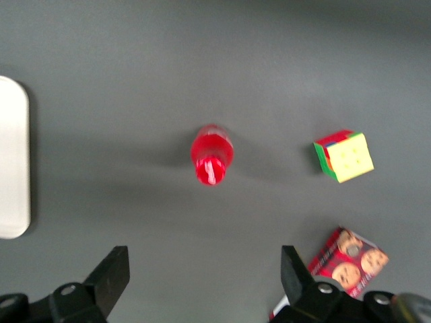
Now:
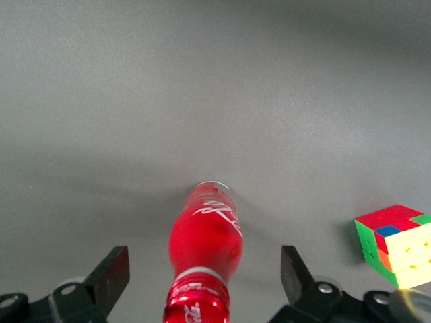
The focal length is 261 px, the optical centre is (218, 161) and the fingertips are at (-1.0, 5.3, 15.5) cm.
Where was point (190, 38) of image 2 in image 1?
[188, 20]
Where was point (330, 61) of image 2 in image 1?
[289, 29]
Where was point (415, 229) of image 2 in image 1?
[346, 141]
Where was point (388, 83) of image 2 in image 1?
[332, 42]
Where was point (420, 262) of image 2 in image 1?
[351, 163]
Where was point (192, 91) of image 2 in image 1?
[193, 60]
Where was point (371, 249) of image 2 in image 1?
[324, 161]
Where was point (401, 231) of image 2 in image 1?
[337, 143]
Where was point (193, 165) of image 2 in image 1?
[198, 113]
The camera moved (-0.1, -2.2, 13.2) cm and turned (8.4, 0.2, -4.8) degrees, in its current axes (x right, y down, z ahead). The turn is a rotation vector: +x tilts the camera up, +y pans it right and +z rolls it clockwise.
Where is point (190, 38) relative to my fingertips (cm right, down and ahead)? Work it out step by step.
Same point in image 1: (188, 20)
Lens distortion: small
Corrected for the turn = (188, 20) rotated by (-8.4, -0.2, 4.8) degrees = (199, 64)
Shift in y = 64 − 38 = 26 px
Pixels from centre = 64 − 161 = -97 px
Depth = (focal length × move down − pixels from centre × move ahead) / shift = (261 × (-2.2) − (-97) × 13.2) / 26 = (-574.2 − (-1280.4)) / 26 = 706.2 / 26 = 27.2 cm
Right of the camera ≈ -2.9 cm
Down from the camera ≈ -13.0 cm
Offset = (right, down, depth) − fingertips = (-2.9, -13.0, 27.2) − (-1.0, 5.3, 15.5) = (-1.9, -18.3, 11.7) cm
Between the fingers? no
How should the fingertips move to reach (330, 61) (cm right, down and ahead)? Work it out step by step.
Same point in image 1: (289, 29)
Lens distortion: small
Corrected for the turn = (289, 29) rotated by (-8.4, -0.2, 4.8) degrees = (293, 80)
Shift in x = 293 − 330 = -37 px
Pixels from centre = 293 − 218 = 75 px
Depth = (focal length × move right − pixels from centre × move ahead) / shift = (261 × (-0.1) − 75 × 13.2) / (-37) = (-26.1 − 990) / (-37) = -1016.1 / (-37) = 27.5 cm
Right of the camera = (x − centre x) × depth / focal length = (330 − 218) × 27.5 / 261 = 11.8 cm
Down from the camera = (y − centre y) × depth / focal length = (61 − 161) × 27.5 / 261 = -10.5 cm
Offset = (right, down, depth) − fingertips = (11.8, -10.5, 27.5) − (-1.0, 5.3, 15.5) = (12.8, -15.8, 12.0) cm
Between the fingers? no
